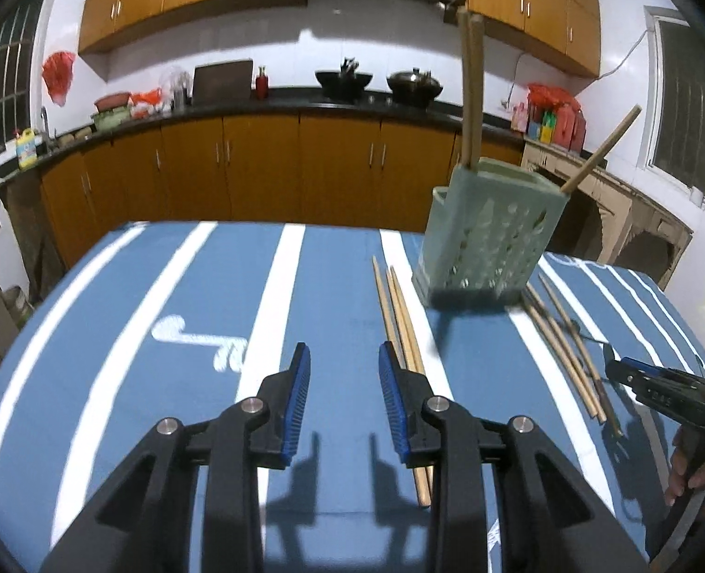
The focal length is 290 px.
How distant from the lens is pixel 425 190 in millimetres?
1396

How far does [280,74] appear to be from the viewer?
4.620 ft

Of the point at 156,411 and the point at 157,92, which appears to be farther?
the point at 157,92

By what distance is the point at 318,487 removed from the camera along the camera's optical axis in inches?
5.51

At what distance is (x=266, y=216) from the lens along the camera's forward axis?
57.27 inches

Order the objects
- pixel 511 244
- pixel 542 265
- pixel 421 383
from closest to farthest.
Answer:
pixel 421 383
pixel 511 244
pixel 542 265

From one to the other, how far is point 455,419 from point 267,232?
34.8 centimetres

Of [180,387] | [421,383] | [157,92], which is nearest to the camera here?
[421,383]

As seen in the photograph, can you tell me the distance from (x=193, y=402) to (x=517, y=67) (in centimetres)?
240.9

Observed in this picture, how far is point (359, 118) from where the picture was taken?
1.162 m

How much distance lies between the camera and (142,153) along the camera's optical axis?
1.131 meters

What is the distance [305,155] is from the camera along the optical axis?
4.139 ft

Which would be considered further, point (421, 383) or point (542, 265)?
point (542, 265)

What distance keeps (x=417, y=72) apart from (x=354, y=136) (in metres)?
0.584

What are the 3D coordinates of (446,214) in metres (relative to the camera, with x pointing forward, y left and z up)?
(0.230, -0.081, 0.061)

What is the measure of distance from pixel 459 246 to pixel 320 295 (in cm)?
14.0

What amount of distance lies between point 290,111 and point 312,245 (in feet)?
3.621

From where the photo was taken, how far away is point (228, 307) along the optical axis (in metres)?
0.253

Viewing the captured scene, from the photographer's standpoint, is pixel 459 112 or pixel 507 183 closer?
pixel 507 183

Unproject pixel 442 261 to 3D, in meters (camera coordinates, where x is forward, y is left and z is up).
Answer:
(0.250, -0.082, 0.022)

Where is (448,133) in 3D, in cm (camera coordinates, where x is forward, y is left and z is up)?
(120.7, -47.8, 74.8)

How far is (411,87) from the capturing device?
1230 millimetres

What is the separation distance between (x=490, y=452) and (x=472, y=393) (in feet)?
0.509
